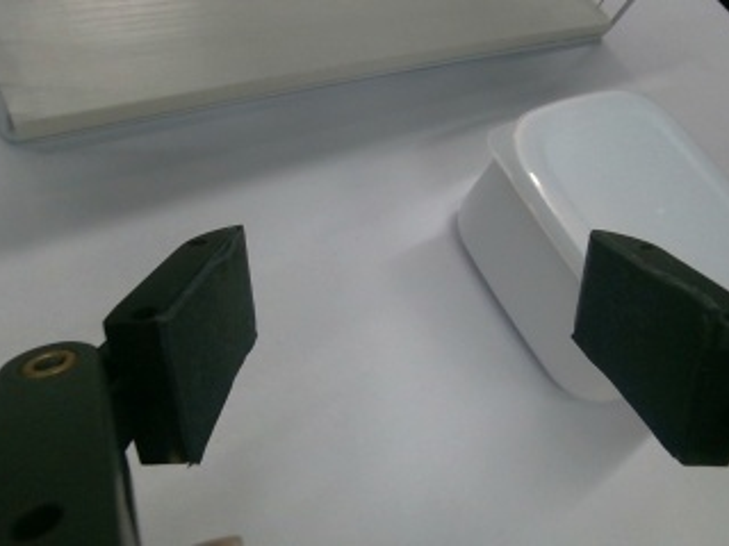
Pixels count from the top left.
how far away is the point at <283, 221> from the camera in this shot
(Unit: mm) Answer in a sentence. The point at <283, 221> lies at roughly 218 mm from the camera.
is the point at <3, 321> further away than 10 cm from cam yes
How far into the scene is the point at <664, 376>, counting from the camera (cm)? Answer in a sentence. In camera coordinates, the point at <664, 376> has a depth of 7.8 cm.
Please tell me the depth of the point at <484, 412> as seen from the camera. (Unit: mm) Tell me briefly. The depth of the point at <484, 412> is 205 mm.
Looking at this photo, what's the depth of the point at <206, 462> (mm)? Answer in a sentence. The point at <206, 462> lies at roughly 166 mm from the camera.
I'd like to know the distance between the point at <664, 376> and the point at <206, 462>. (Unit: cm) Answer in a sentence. A straight line from the point at <664, 376> to the point at <206, 462> would be 14.2 cm long.
